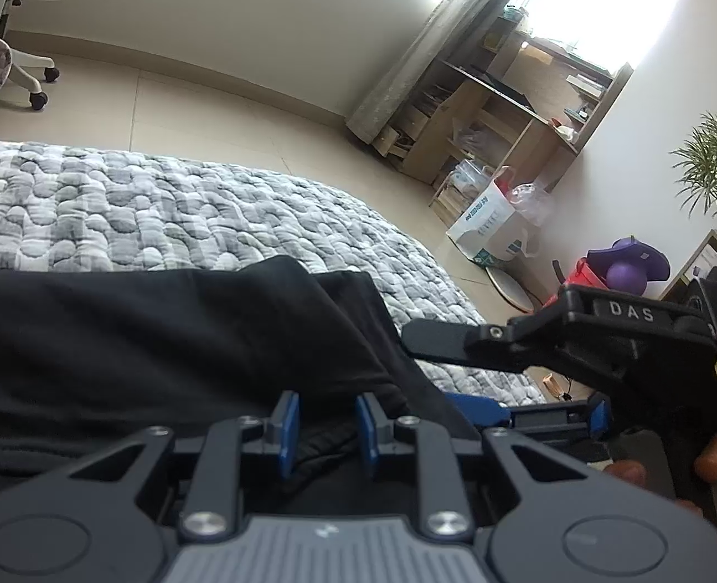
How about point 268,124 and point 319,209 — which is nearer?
point 319,209

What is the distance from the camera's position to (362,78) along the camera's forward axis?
220.6cm

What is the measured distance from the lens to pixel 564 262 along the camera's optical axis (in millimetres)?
1748

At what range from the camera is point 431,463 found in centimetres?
7.7

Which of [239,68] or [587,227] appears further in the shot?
[239,68]

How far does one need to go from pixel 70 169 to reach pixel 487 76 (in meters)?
2.497

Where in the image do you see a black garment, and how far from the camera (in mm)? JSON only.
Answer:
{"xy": [119, 352], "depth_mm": 132}

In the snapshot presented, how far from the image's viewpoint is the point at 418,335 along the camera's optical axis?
0.168 metres

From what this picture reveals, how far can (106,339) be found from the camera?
0.131 m

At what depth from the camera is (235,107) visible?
5.881 ft

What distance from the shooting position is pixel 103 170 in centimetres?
22.1

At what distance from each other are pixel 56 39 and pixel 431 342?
2187mm

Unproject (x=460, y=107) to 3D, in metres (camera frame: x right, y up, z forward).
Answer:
(0.610, 1.067, 2.197)

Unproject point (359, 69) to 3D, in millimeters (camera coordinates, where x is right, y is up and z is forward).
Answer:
(23, 1283, 2152)

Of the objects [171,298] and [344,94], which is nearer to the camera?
[171,298]

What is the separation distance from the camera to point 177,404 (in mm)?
134

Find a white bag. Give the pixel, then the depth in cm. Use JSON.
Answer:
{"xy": [490, 230], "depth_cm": 173.9}

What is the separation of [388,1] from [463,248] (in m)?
1.454

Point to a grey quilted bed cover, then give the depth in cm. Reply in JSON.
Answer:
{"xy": [119, 214], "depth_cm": 20.0}

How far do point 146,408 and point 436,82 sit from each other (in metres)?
2.499
